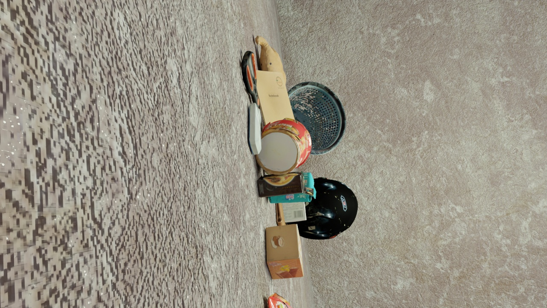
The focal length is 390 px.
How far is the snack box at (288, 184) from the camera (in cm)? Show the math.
Edges: (256, 182), (313, 180)
Real size ≈ 13.7 cm
Size in pixels = √((313 - 256)² + (182 - 180)²) = 57 px
Depth = focal length · real size / size in pixels = 390 · 13.7 / 57 = 93.7 cm
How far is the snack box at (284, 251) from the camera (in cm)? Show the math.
Edges: (284, 225), (284, 278)
Real size ≈ 12.7 cm
Size in pixels = 278 - 225 = 53 px
Depth = focal length · real size / size in pixels = 390 · 12.7 / 53 = 93.5 cm
